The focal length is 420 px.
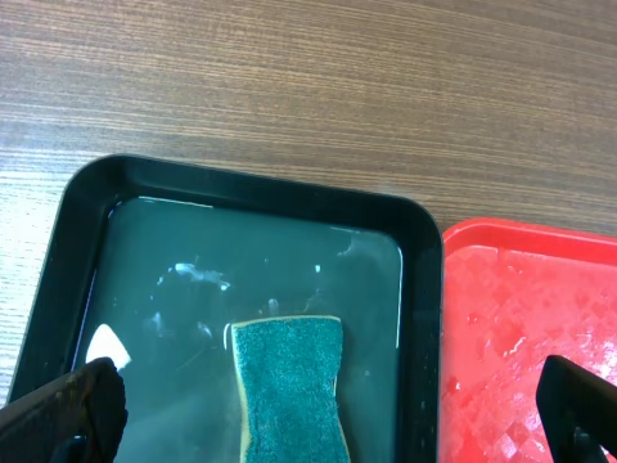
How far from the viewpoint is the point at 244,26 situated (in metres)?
0.282

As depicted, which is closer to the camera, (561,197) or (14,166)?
(14,166)

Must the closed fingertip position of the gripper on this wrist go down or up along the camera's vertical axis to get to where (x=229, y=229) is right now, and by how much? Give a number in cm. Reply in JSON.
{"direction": "up", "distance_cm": 3.5}

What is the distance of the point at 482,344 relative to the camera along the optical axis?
24.5cm

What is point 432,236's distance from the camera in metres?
0.218

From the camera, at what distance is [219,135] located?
26.0cm

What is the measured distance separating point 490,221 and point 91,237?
8.82 inches

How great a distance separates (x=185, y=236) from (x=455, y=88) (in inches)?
8.27

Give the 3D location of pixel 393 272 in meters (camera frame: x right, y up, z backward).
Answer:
(0.051, -0.024, -0.248)

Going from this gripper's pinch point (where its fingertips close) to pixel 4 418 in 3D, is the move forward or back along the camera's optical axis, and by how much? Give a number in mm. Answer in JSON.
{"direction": "back", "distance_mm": 26}

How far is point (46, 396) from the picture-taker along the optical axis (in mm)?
76

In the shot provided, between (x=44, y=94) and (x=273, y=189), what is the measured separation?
15.3 cm

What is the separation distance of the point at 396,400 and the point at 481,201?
0.139 meters

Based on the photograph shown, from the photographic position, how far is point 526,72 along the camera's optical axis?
305mm

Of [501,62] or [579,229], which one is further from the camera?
[501,62]

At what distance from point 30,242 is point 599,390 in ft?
0.843

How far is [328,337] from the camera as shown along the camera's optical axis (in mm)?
207

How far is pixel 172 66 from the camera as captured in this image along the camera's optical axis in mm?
268

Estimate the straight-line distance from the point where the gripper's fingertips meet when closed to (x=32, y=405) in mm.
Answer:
56

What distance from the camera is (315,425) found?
0.639 feet

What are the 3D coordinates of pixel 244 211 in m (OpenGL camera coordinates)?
(-0.036, 0.012, -0.245)

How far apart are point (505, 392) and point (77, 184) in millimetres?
257

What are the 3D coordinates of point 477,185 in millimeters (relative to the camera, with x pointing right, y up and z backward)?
(114, 31, -275)

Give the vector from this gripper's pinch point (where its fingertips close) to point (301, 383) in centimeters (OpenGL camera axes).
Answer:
(-0.7, -3.8, -10.3)

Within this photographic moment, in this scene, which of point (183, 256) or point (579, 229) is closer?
point (183, 256)

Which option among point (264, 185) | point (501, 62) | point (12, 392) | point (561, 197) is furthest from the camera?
point (501, 62)

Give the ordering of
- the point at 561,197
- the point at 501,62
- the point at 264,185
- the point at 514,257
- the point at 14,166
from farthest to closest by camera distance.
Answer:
1. the point at 501,62
2. the point at 561,197
3. the point at 514,257
4. the point at 14,166
5. the point at 264,185
